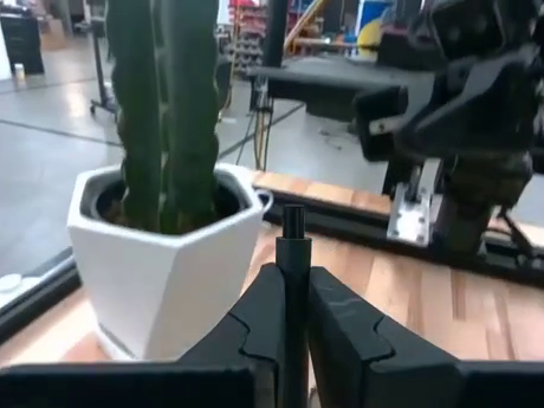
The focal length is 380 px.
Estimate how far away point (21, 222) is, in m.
2.141
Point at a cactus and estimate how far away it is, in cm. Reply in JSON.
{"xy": [160, 30], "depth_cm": 21.1}
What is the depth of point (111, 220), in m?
0.272
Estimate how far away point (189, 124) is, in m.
0.243
